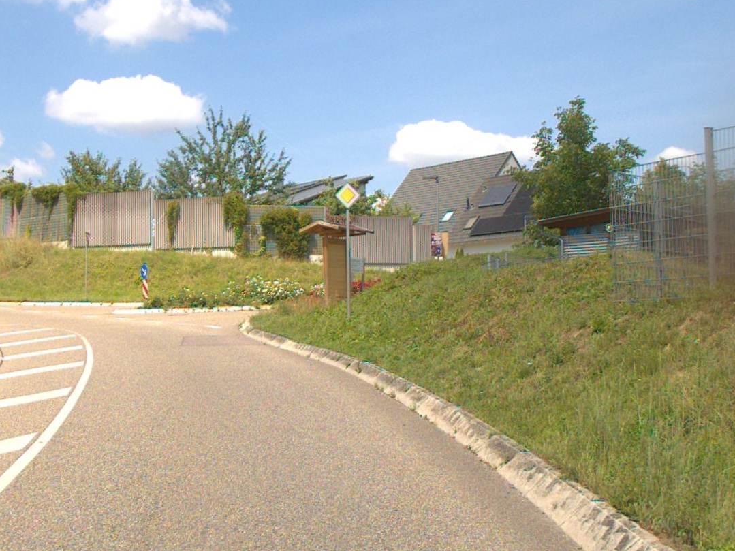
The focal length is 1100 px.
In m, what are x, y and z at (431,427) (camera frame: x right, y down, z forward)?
(0.69, 1.57, 11.97)

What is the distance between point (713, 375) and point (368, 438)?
3559 millimetres

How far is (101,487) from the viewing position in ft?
27.8

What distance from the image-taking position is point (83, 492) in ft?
26.6

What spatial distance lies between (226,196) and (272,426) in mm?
49471

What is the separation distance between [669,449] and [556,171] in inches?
1485

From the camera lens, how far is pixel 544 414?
10.8 meters

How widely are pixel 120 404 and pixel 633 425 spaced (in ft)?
24.3

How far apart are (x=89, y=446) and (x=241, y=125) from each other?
187 feet

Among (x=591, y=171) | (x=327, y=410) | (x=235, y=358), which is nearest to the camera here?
(x=327, y=410)

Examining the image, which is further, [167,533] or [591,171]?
[591,171]

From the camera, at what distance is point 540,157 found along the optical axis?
4571cm

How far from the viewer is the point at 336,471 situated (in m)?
9.25

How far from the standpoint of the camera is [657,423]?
313 inches

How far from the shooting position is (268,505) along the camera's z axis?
786 centimetres

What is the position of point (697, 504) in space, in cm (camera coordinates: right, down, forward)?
(179, 119, 616)

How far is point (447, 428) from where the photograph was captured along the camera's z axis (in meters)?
11.6

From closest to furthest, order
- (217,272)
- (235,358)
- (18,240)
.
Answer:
(235,358) < (217,272) < (18,240)

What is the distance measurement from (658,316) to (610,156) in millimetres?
33873

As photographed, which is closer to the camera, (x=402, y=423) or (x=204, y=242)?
(x=402, y=423)

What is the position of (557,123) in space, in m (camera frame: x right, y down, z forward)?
(7.58, -5.79, 44.93)

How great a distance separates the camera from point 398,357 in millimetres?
17291

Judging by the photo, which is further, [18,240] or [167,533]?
[18,240]
